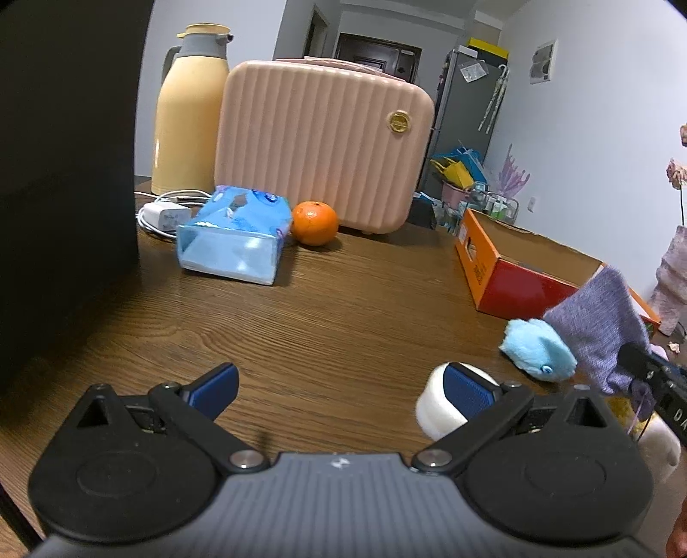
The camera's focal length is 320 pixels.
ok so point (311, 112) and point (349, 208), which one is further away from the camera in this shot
point (349, 208)

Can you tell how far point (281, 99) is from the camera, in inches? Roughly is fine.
15 inches

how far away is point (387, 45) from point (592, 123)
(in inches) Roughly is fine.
144 inches

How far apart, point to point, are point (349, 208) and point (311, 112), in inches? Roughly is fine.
6 inches

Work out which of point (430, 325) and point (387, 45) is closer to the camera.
point (430, 325)

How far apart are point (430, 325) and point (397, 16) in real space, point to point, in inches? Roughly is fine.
189 inches

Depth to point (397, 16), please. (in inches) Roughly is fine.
126 inches

